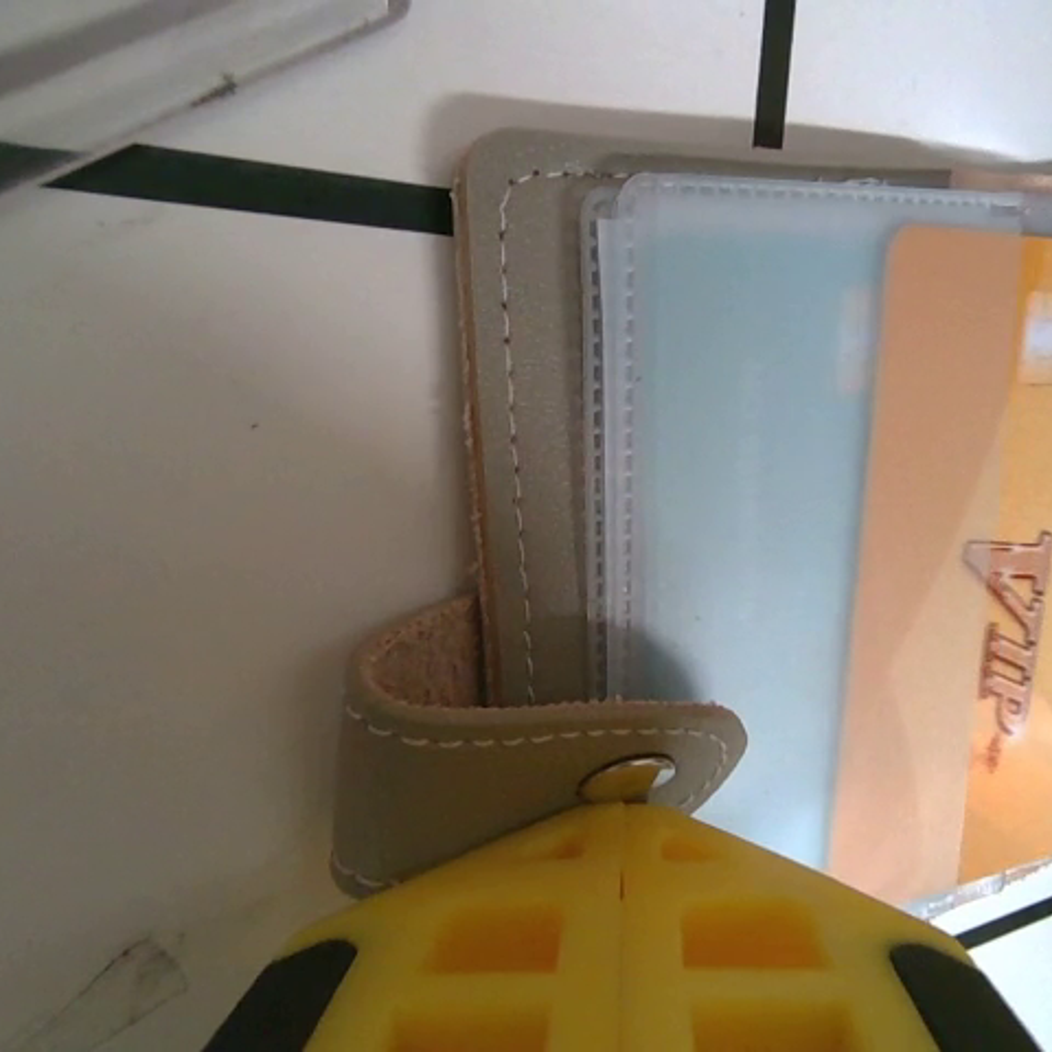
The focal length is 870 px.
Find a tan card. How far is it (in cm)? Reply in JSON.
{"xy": [1035, 351], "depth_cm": 10.3}
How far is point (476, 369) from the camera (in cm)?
7.6
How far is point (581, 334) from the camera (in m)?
0.08
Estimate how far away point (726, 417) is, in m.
0.09
